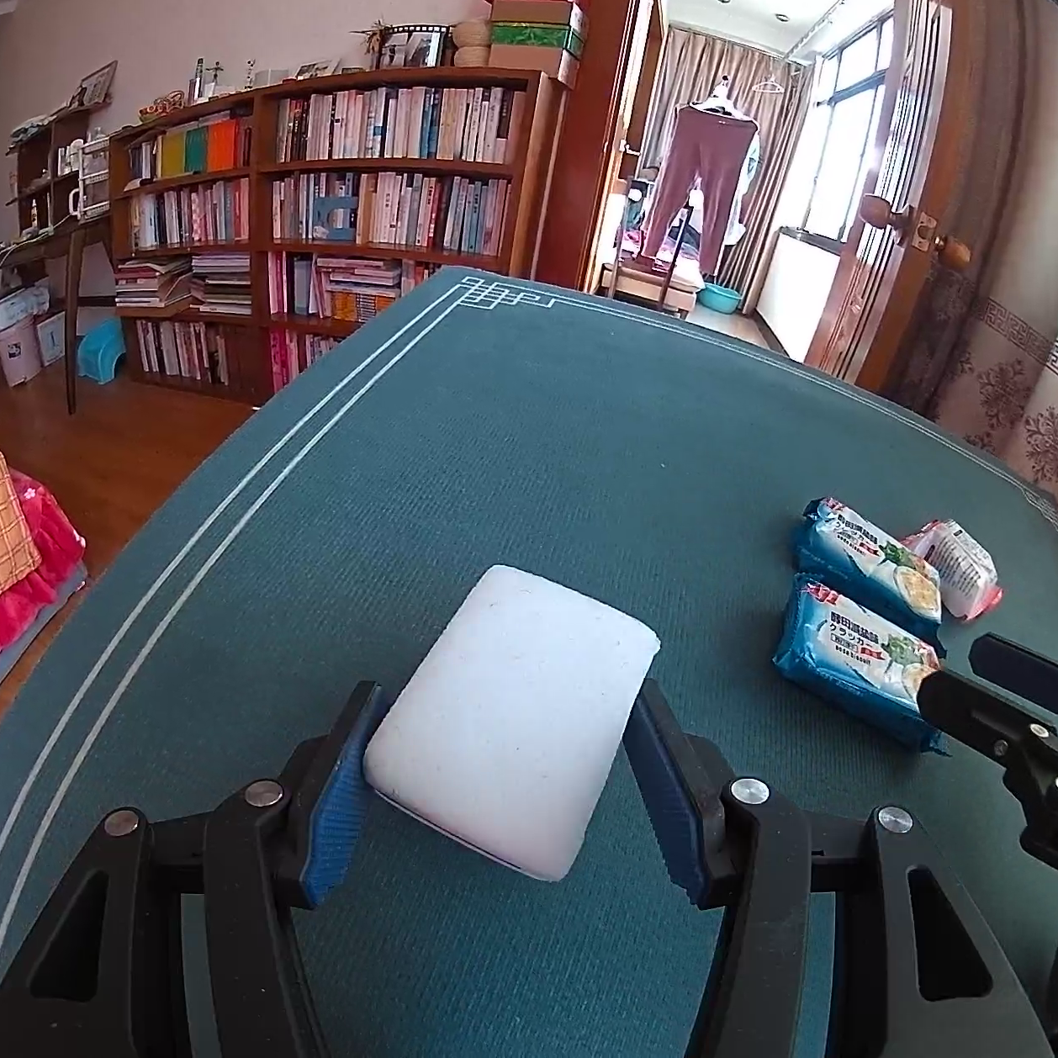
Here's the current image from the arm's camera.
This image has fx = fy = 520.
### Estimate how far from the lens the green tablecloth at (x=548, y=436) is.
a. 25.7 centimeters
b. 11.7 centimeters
a. 25.7 centimeters

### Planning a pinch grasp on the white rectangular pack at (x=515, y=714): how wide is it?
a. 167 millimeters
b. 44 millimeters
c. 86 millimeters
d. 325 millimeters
b. 44 millimeters

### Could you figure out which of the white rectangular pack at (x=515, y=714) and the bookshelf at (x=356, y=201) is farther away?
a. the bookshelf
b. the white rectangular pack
a. the bookshelf

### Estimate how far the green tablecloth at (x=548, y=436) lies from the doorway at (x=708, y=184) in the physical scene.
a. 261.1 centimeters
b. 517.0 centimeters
a. 261.1 centimeters

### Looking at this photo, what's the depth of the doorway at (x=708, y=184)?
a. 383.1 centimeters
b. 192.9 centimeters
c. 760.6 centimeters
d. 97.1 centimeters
b. 192.9 centimeters

